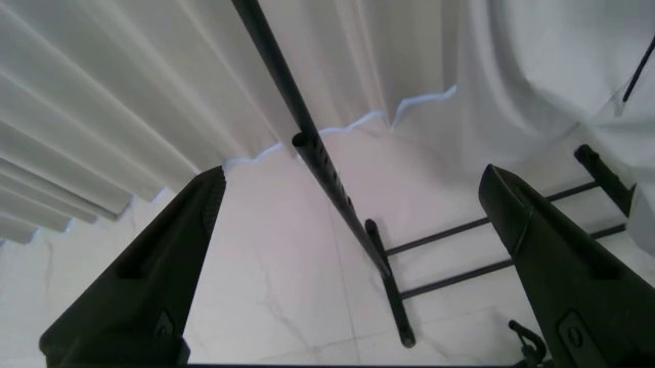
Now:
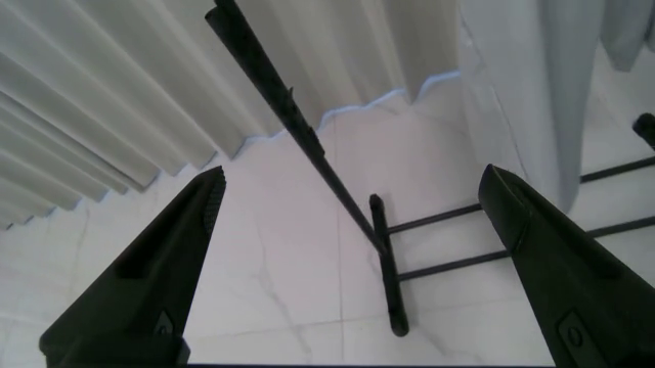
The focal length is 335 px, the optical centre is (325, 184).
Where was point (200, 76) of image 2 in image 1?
[182, 105]
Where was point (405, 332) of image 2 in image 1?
[413, 344]
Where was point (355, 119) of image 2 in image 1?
[338, 140]
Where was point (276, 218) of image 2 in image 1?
[274, 243]
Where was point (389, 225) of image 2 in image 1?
[386, 248]
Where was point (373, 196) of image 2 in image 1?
[368, 221]
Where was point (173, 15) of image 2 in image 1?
[159, 52]
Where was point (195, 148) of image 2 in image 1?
[174, 173]
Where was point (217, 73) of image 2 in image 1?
[201, 102]
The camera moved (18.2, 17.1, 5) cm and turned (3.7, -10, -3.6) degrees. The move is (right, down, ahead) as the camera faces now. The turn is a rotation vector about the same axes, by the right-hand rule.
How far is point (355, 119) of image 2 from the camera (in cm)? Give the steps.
Match in image 1: (338, 140)
Lens distortion: small
With the camera's turn undone = (338, 140) rotated by (-3.7, 10, 3.6) degrees = (399, 164)
Shift in y = 164 − 119 = 45 px
Pixels from centre = 164 − 184 = -20 px
Depth = (focal length × move down − pixels from centre × move ahead) / shift = (335 × 17.1 − (-20) × 5) / 45 = (5728.5 − (-100)) / 45 = 5828.5 / 45 = 129.5 cm
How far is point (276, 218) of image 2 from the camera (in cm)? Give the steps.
Match in image 1: (274, 243)
Lens distortion: small
With the camera's turn undone = (274, 243) rotated by (-3.7, 10, 3.6) degrees = (328, 263)
Shift in x = 328 − 276 = 52 px
Pixels from centre = 328 − 325 = 3 px
Depth = (focal length × move right − pixels from centre × move ahead) / shift = (335 × 18.2 − 3 × 5) / 52 = (6097 − 15) / 52 = 6082 / 52 = 117.0 cm
